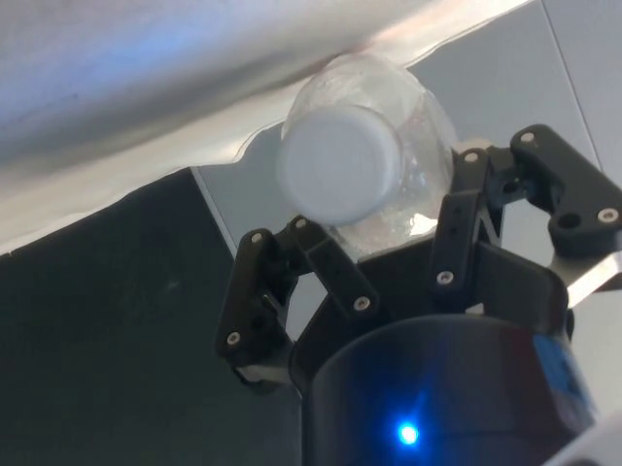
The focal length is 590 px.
In camera coordinates, the spot at pixel [148, 274] has a depth of 44.1 in.
Comparing how far the spot at pixel [503, 89] and the spot at pixel [42, 34] are from the camera, the farther is the spot at pixel [503, 89].
Seen from the camera, the spot at pixel [57, 255] lies at a depth of 37.3 in.
